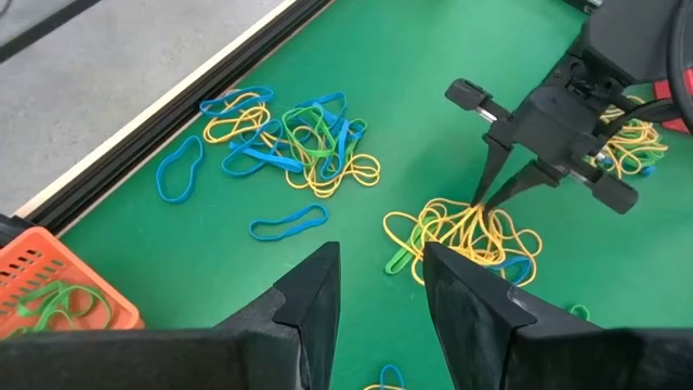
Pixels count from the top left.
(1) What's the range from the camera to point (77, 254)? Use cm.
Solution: roughly 31.4 cm
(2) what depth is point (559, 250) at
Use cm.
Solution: roughly 37.6 cm
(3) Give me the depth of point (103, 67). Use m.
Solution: roughly 1.372 m
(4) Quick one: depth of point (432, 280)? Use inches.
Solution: roughly 3.8 in
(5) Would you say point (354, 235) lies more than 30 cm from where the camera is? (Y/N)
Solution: Y
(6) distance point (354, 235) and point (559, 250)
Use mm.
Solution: roughly 224 mm
